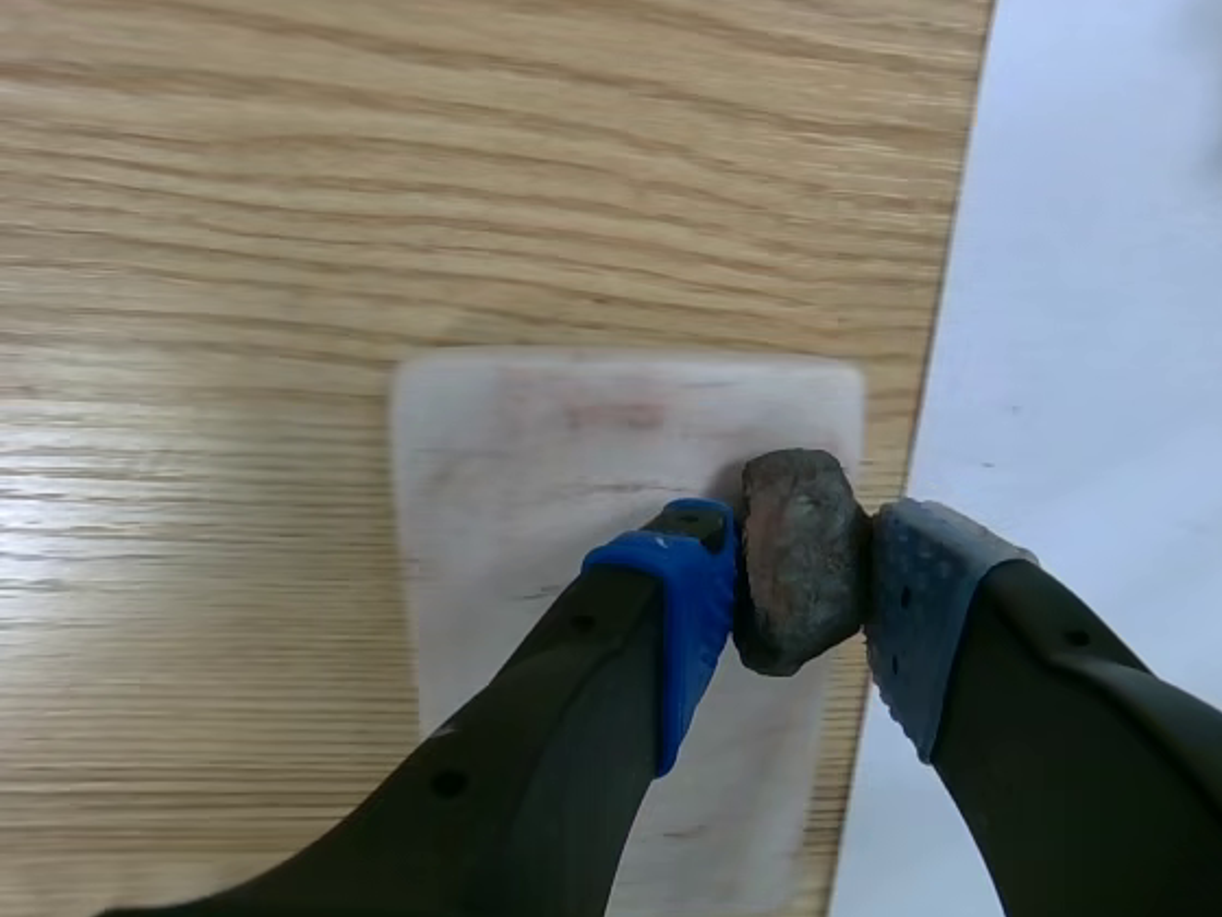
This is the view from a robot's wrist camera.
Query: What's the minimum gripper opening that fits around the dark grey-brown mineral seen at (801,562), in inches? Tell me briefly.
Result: I'd put it at 0.8 inches.
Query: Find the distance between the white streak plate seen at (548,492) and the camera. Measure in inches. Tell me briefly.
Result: Estimated at 4.6 inches.
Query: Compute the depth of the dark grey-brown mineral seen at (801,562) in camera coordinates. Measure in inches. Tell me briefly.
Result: Estimated at 5.2 inches.
